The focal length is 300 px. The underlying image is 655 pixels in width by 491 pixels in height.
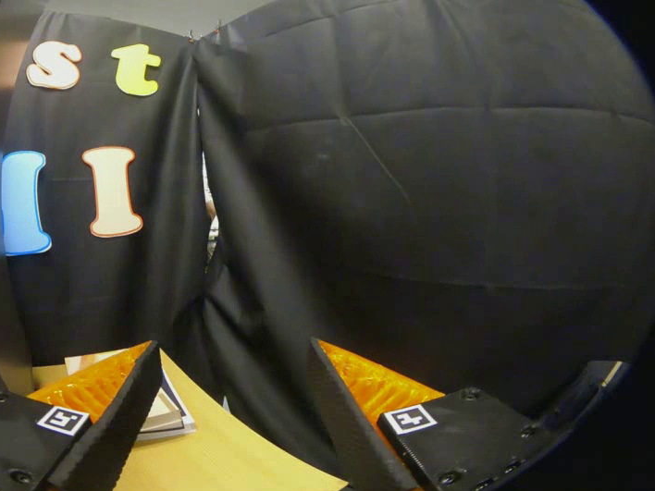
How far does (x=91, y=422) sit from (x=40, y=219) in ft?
2.676

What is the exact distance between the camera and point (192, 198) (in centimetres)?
94.5

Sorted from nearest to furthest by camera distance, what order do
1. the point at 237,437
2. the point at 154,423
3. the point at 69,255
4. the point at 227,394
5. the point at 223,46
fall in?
the point at 154,423 → the point at 237,437 → the point at 69,255 → the point at 223,46 → the point at 227,394

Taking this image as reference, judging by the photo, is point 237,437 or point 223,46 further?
point 223,46

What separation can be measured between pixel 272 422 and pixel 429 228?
0.863 meters

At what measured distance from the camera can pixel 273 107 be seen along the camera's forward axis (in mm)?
720

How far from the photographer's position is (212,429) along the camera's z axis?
0.471 m

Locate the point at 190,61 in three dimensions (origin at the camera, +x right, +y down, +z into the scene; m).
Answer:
(-0.496, -0.854, 0.887)

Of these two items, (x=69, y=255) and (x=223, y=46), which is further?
(x=223, y=46)

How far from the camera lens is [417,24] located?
0.467 m

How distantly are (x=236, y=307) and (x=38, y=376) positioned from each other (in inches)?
27.22

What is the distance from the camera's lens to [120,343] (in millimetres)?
746

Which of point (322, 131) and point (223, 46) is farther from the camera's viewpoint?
point (223, 46)

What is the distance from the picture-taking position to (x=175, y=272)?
0.918m

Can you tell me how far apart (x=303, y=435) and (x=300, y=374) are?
31.1 cm

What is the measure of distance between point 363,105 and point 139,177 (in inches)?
28.24

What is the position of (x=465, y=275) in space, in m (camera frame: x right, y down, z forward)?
(0.281, 0.069, 0.546)

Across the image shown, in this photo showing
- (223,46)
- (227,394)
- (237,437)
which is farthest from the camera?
(227,394)

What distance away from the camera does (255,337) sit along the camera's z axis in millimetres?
908

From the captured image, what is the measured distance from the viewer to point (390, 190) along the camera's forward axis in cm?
60.0

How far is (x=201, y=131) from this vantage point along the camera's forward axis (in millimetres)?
934

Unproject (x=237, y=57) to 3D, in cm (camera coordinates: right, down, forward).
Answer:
(-25.2, -71.5, 77.6)

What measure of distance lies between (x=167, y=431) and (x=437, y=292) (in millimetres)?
607
